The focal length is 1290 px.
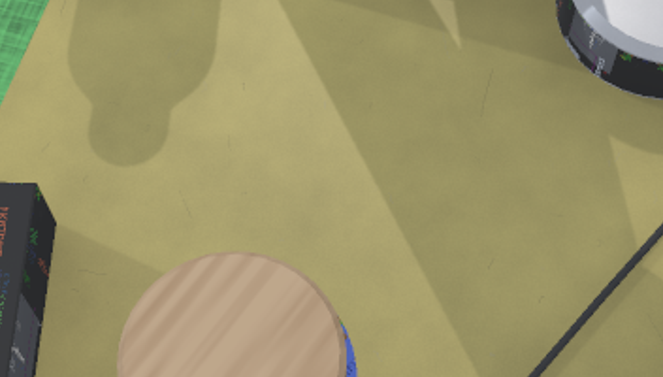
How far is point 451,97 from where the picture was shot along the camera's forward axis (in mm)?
528

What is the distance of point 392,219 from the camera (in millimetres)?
505

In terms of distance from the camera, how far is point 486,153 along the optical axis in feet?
1.696

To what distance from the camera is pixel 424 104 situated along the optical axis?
52.7 centimetres
